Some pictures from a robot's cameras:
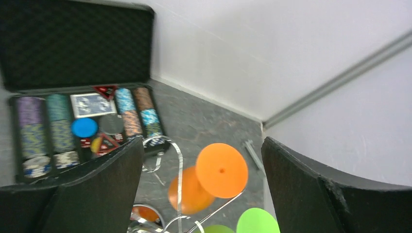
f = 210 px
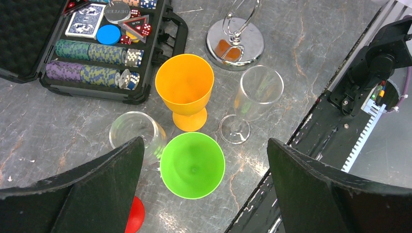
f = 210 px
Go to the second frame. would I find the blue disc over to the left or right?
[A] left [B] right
[A]

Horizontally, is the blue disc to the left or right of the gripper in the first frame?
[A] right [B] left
[B]

